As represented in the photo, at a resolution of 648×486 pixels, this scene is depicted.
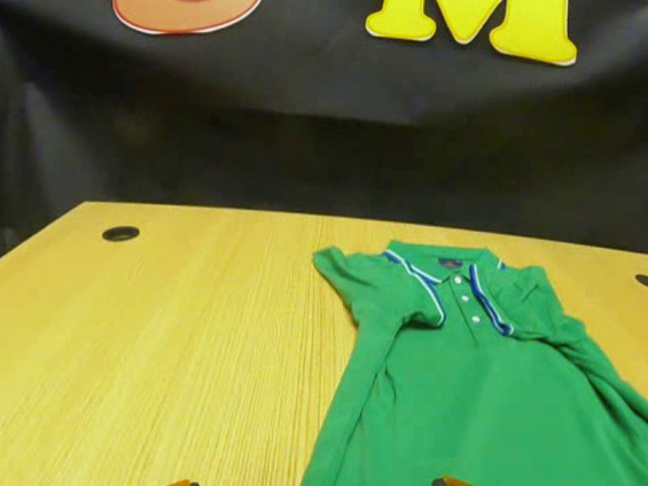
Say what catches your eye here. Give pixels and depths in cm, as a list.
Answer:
- green polo shirt (489, 437): 28.1 cm
- table (59, 370): 31.8 cm

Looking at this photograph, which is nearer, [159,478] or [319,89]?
[159,478]

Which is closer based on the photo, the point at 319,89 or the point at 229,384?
the point at 229,384

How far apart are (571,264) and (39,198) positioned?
3.045 ft

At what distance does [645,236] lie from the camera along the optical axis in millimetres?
649

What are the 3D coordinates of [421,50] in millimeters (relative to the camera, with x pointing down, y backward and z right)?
(-327, -567, 141)

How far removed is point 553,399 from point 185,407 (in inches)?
12.34

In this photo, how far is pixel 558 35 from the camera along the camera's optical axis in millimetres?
525

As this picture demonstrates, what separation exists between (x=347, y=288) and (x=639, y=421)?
33.4 centimetres

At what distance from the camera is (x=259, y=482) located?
247 mm

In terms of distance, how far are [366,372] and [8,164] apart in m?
0.779

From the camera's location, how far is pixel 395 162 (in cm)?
65.1

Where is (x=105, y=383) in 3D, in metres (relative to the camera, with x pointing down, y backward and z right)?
(0.132, -0.313, -0.188)

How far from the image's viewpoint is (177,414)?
0.295 metres

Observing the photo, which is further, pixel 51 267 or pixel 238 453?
pixel 51 267

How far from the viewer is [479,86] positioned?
0.584 metres

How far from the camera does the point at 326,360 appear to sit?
367 mm

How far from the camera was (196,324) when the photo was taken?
39.8cm
